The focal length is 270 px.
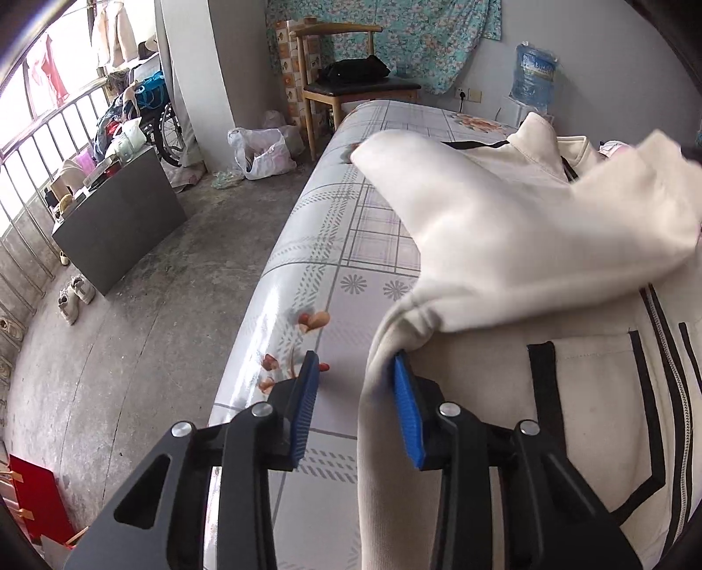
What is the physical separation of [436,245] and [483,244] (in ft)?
0.093

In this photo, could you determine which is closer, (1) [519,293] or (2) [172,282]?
(1) [519,293]

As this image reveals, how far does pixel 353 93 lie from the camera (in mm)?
780

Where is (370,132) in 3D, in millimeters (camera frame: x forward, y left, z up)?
(303, -26, 211)

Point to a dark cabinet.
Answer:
(119, 224)

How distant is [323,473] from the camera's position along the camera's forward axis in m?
0.098

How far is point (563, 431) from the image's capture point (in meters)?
0.090

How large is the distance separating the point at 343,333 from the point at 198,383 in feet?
2.128

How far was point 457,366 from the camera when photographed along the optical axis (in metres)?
0.122

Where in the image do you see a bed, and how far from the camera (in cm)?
(334, 246), 17.8 cm

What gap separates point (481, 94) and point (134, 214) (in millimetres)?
1964

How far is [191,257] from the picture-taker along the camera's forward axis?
88.0 cm

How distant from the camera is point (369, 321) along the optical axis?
14.3cm

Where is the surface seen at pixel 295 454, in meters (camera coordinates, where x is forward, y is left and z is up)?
(0.065, 0.016, -0.045)

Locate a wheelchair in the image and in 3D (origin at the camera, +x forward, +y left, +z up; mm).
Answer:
(167, 127), at (1121, 1124, 1022)

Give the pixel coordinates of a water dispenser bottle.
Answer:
(533, 73)

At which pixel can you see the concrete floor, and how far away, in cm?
(145, 316), 73.9 cm

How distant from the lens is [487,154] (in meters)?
0.258

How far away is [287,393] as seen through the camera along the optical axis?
0.086 m

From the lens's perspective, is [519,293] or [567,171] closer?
[519,293]

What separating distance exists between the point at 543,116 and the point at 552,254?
1658mm

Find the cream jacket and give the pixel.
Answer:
[505,228]

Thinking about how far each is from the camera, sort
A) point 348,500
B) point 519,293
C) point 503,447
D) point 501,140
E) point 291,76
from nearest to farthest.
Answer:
point 503,447 → point 348,500 → point 519,293 → point 501,140 → point 291,76
